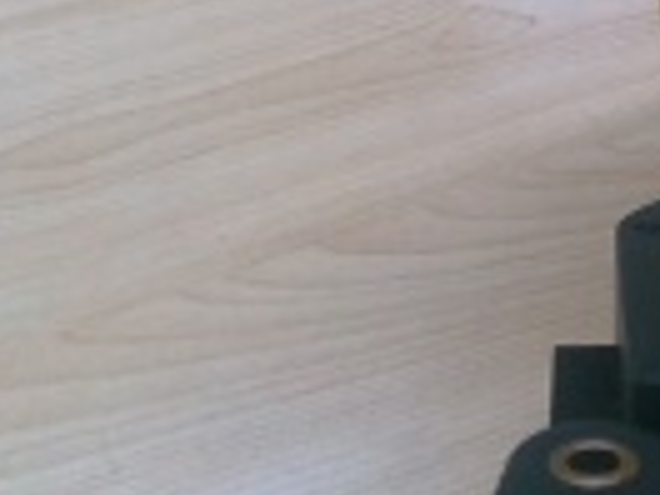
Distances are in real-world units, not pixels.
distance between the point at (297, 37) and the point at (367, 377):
0.108 meters
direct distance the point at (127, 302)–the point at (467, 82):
0.109 meters
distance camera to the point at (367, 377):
0.267 meters
